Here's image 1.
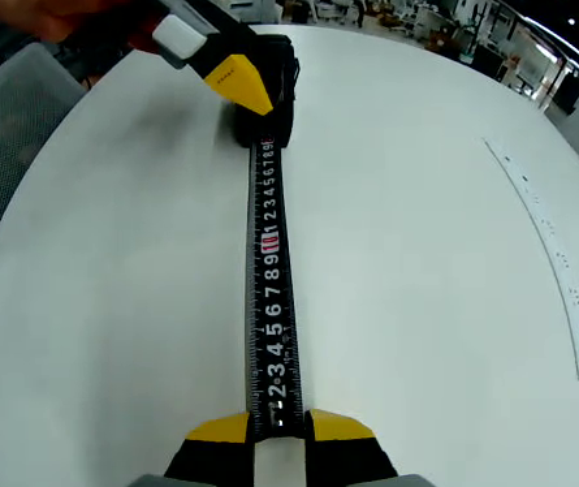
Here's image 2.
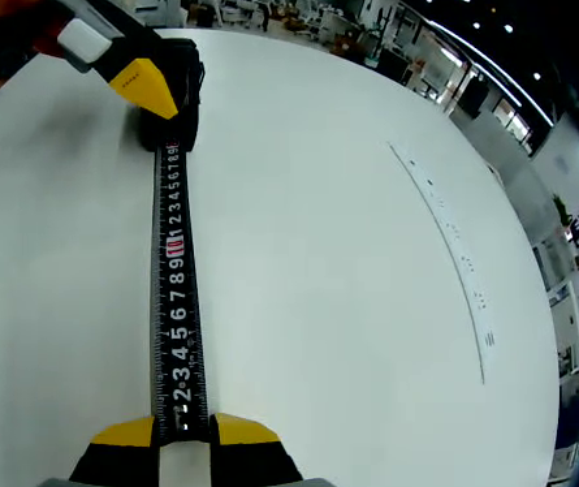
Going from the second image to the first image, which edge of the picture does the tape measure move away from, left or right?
left
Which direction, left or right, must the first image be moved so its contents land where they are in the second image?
left
